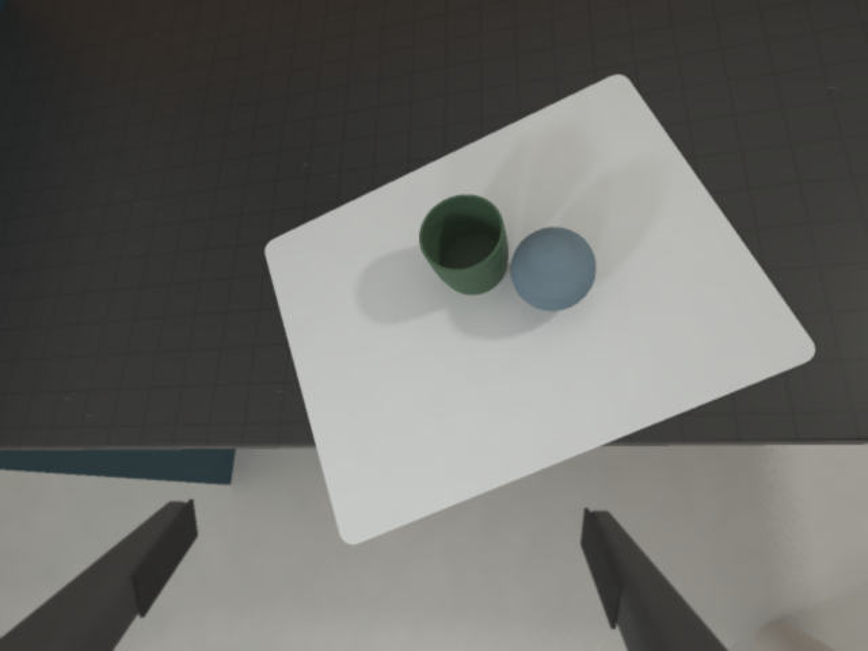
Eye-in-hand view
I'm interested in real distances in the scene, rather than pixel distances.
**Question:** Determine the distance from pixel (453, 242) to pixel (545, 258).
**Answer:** 12 centimetres.

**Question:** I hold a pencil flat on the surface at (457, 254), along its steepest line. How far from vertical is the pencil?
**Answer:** 89 degrees.

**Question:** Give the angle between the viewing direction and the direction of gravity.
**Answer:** 24 degrees.

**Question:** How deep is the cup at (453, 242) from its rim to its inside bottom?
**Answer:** 6 centimetres.

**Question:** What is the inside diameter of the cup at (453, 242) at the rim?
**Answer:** 6 centimetres.

